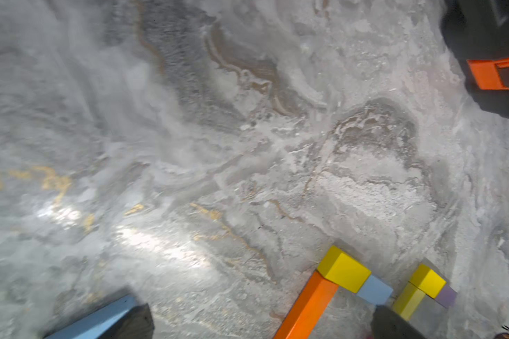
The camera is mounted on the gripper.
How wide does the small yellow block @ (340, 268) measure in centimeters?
About 3.0 centimetres
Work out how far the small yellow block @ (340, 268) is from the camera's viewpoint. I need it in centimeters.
About 23.7 centimetres
